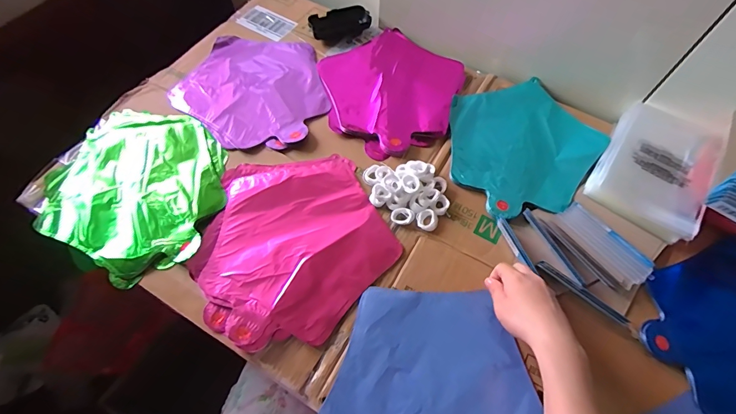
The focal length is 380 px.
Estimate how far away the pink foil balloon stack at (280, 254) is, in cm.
49.0
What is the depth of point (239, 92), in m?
0.603
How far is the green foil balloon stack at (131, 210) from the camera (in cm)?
52.2
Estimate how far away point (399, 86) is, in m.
0.610
